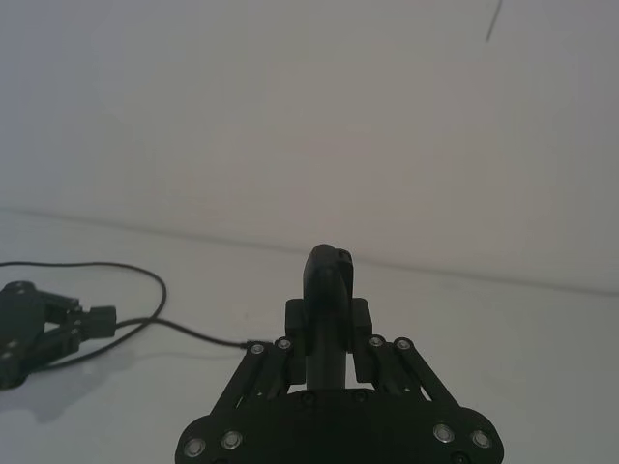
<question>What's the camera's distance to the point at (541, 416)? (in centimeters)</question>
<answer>It's about 33.6 centimeters away.</answer>
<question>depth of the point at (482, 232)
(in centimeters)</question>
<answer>Maybe 52.2 centimeters.</answer>
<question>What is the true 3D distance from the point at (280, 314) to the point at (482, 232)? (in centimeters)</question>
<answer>My estimate is 29.5 centimeters.</answer>
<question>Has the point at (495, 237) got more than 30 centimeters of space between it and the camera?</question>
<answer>Yes.</answer>
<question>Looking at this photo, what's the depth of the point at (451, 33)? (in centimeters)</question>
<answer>Around 42.4 centimeters.</answer>
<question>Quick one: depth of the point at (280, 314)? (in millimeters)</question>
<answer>Close to 465 millimeters.</answer>
